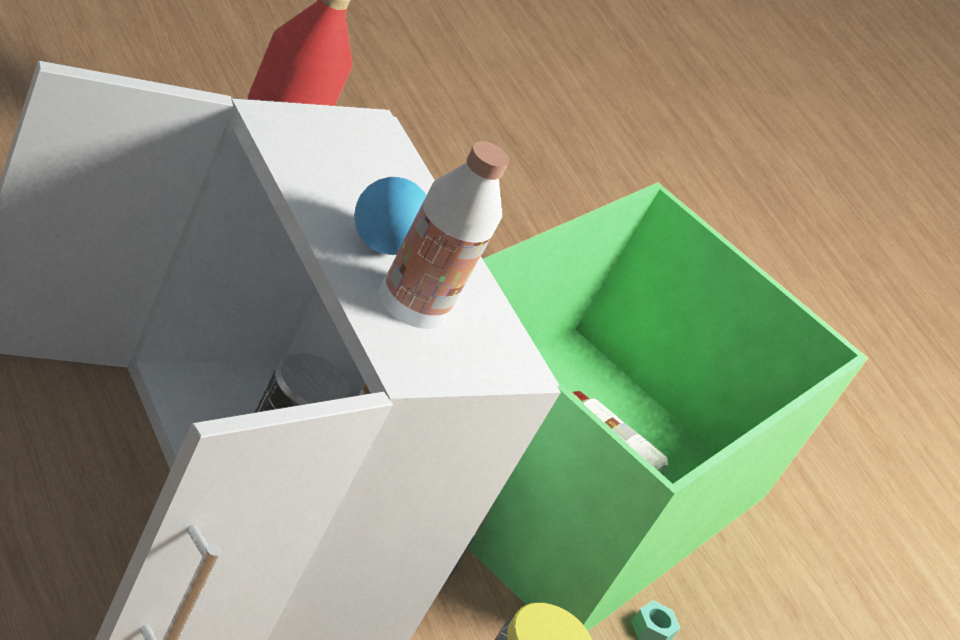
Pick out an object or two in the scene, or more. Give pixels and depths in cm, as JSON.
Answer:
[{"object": "nut", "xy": [654, 618], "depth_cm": 177.7}, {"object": "ball", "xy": [387, 212], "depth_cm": 143.7}]

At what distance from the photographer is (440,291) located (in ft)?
4.606

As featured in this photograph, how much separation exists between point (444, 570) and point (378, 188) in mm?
348

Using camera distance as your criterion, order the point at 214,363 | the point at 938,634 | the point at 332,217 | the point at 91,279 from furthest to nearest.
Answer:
the point at 938,634 → the point at 214,363 → the point at 91,279 → the point at 332,217

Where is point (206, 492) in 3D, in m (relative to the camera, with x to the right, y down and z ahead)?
(-0.197, 0.124, 1.291)

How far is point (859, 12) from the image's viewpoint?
3176 mm

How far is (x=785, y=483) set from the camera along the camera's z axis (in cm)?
204.5

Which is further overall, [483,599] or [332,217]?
[483,599]

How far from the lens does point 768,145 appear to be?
2651 millimetres

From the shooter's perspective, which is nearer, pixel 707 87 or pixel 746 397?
pixel 746 397

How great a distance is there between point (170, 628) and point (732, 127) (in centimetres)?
152.6

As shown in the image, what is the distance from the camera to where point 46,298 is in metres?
1.650

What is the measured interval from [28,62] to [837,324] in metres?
1.073

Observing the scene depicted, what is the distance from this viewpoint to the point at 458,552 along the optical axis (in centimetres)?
155.1

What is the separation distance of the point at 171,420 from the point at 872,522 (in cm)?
83.9

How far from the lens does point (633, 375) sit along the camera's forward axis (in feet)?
6.768

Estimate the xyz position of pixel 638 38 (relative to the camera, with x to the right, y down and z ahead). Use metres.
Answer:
(0.242, -0.429, 2.737)

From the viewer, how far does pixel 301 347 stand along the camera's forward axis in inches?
70.33
